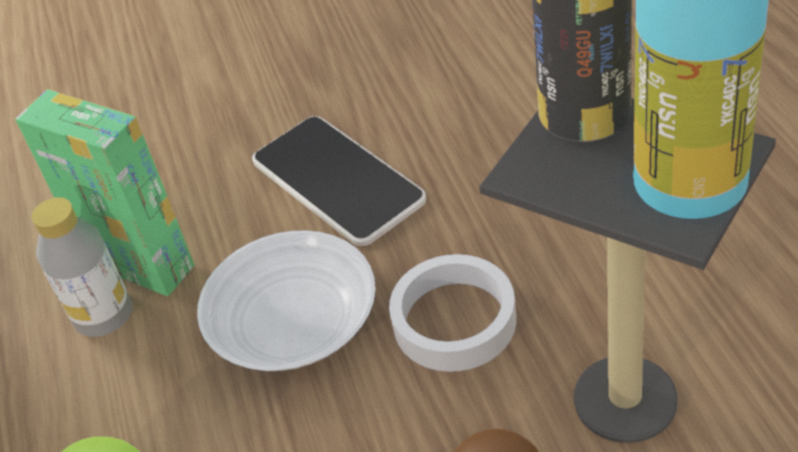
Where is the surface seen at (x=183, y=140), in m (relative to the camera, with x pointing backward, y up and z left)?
(-1.079, 0.079, 0.201)

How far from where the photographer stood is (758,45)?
0.55 meters

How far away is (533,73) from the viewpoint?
1.08 meters

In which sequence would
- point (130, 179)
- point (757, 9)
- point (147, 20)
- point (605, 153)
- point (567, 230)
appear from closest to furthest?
point (757, 9)
point (605, 153)
point (130, 179)
point (567, 230)
point (147, 20)

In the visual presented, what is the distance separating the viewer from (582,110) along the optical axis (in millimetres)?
644

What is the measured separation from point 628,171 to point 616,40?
7.5cm

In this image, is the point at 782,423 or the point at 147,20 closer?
the point at 782,423

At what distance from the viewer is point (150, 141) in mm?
1085

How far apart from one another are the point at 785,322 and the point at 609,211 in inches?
11.29

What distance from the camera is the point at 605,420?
0.80m

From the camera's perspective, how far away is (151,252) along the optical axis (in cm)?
91.1

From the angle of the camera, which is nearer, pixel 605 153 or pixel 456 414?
pixel 605 153

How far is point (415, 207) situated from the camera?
3.186 feet

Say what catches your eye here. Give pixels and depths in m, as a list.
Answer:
- bowl (286, 300): 0.921 m

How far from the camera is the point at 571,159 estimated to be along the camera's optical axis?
25.91 inches

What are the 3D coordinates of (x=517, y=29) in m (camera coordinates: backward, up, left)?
(-1.126, 0.190, -0.114)

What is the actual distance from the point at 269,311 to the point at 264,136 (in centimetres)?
21.5

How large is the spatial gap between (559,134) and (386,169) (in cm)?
35.5
